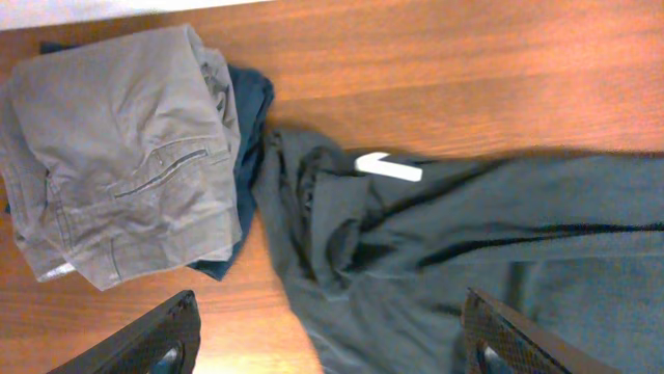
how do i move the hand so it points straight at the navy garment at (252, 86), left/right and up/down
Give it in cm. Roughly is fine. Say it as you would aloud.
ten centimetres left, then zero centimetres up
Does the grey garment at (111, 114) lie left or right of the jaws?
left
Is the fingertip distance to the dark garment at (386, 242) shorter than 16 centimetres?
no
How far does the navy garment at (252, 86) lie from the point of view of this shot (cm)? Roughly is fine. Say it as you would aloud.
forty-one centimetres
